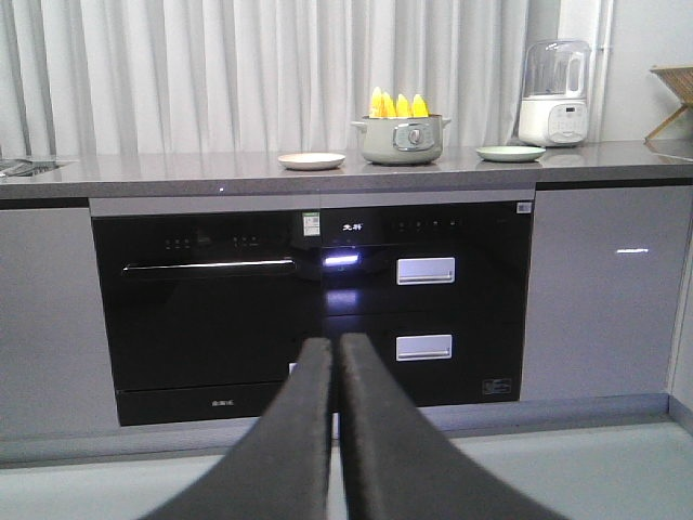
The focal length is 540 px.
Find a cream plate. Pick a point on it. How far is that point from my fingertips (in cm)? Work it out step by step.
Where the fingertips would meet: pixel (335, 370), depth ≈ 12.0 cm
Cream plate: pixel (311, 161), depth ≈ 146.3 cm
Forward = object depth − fingertip depth = 146.3 − 12.0 = 134.3 cm
Right of the fingertips ≈ -6.4 cm
Down from the fingertips ≈ -23.3 cm
Distance = √(forward² + right² + down²) = √(134.3² + (-6.4)² + (-23.3)²) = 136.5 cm
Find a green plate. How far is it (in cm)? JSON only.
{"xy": [509, 155], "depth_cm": 154.3}
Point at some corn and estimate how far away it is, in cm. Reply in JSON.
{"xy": [397, 105], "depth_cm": 167.0}
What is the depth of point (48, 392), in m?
1.491
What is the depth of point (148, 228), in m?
1.402
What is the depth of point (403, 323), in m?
1.544
